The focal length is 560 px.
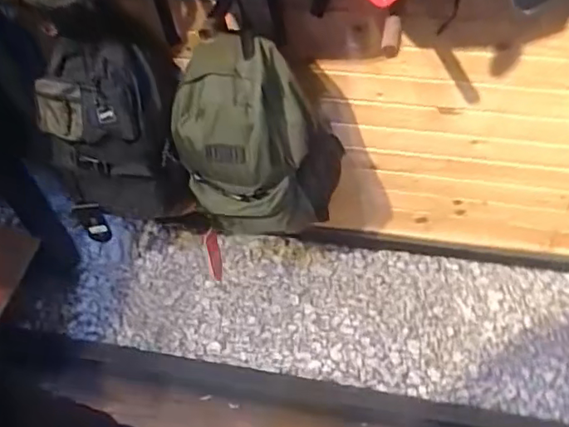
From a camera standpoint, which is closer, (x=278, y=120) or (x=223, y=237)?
(x=278, y=120)

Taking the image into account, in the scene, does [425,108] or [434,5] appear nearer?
[434,5]

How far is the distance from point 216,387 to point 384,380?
41.7 cm

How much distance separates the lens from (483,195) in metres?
1.346

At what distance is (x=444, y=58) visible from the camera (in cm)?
105.5

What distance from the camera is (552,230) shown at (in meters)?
1.352

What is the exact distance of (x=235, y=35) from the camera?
42.83 inches

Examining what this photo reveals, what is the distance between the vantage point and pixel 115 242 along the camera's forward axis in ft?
5.308

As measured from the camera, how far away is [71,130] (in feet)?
3.750

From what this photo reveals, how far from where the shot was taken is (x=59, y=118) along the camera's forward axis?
1.164 meters

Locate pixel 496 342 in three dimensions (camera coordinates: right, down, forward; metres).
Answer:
(0.522, 0.318, 1.384)

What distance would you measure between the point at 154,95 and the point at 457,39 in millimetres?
620

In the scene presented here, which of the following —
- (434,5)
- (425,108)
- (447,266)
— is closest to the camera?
(434,5)

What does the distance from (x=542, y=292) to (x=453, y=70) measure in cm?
68.0

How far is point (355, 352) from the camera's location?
1.410 meters

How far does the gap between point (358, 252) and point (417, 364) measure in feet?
1.169

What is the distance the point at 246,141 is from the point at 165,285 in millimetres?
694

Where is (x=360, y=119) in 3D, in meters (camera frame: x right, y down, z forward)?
(0.170, -0.210, 1.248)

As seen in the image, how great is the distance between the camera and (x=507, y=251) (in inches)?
57.08

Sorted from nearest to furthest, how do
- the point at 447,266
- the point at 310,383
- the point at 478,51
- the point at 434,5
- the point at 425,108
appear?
the point at 434,5
the point at 478,51
the point at 425,108
the point at 310,383
the point at 447,266

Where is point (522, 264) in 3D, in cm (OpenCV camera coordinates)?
(62.9, 13.5, 147.8)

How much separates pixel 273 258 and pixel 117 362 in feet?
1.625

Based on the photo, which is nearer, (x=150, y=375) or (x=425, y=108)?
(x=425, y=108)
